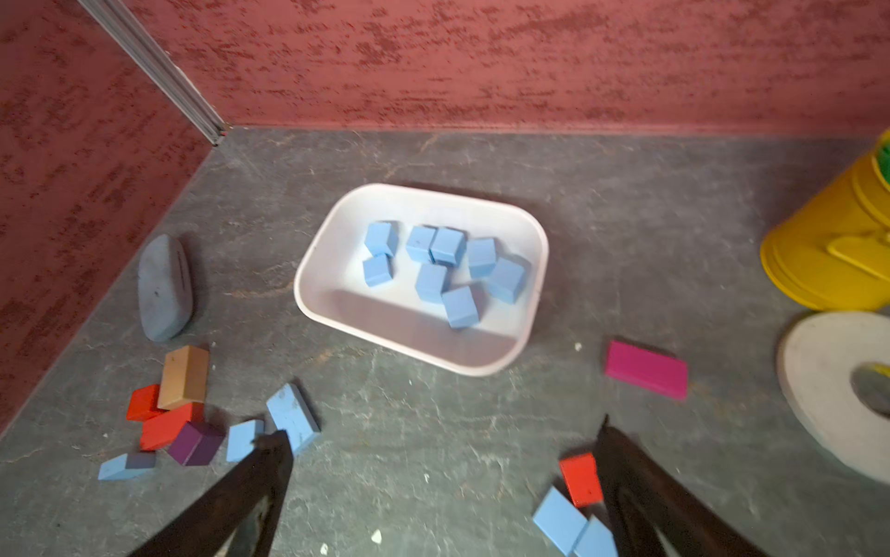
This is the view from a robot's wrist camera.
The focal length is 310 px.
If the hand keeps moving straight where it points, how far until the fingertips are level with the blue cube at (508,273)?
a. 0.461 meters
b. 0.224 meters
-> b
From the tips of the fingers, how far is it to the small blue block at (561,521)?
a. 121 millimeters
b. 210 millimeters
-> b
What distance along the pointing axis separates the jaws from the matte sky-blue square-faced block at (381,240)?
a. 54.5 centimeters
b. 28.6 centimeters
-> b
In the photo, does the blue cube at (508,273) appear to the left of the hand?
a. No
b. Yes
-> a
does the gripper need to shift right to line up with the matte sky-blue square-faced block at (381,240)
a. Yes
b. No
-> b
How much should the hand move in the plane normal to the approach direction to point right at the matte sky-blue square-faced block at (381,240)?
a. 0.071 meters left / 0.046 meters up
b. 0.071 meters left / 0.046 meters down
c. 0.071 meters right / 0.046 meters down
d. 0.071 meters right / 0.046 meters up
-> b
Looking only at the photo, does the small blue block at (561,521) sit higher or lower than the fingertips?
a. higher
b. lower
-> b
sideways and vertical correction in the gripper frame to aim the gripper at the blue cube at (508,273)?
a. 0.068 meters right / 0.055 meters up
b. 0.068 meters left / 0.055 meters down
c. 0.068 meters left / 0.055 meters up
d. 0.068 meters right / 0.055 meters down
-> d
